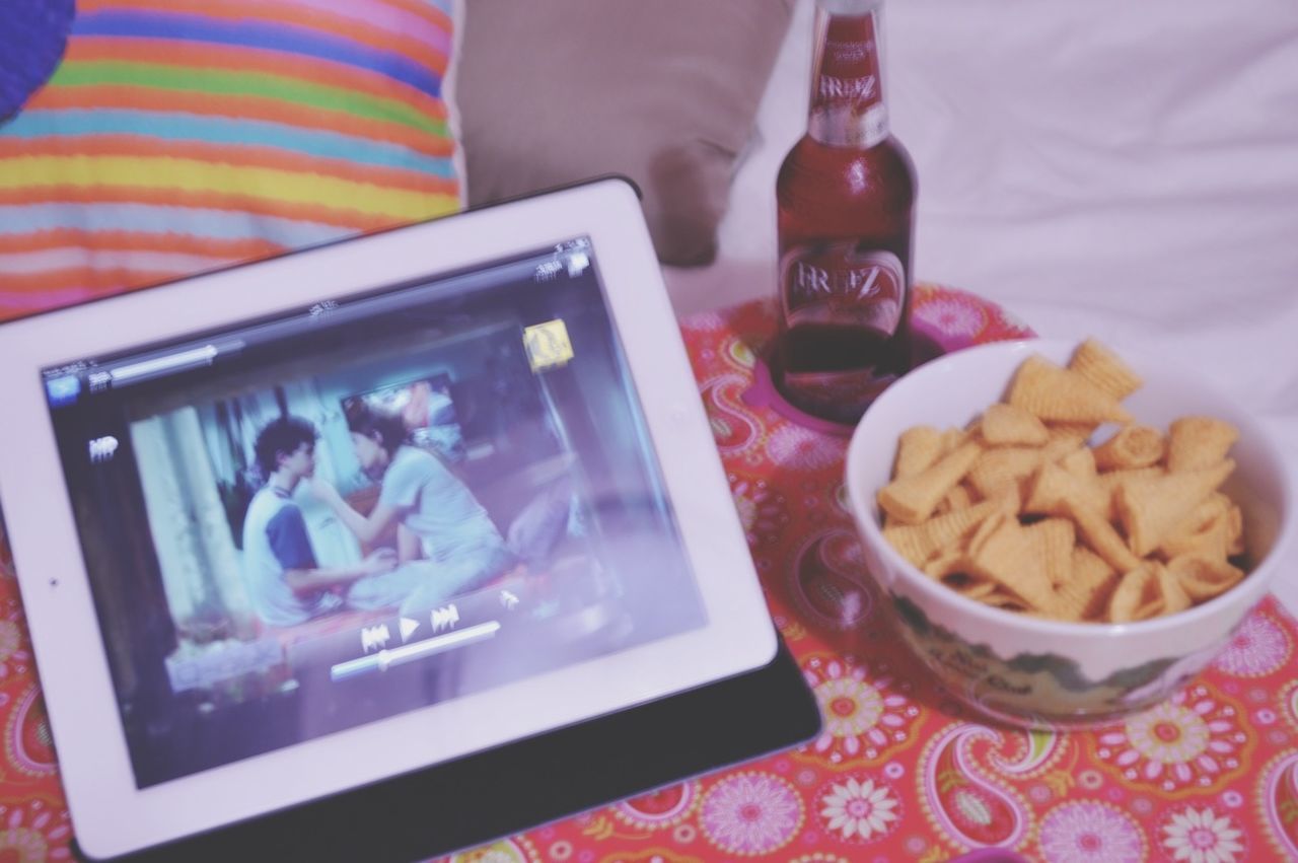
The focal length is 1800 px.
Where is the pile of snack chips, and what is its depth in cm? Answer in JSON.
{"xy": [1070, 499], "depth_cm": 59.4}
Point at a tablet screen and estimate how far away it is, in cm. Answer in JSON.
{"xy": [365, 508], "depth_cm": 61.4}
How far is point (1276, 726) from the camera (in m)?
0.607
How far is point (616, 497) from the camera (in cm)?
62.0
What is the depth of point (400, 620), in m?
0.602
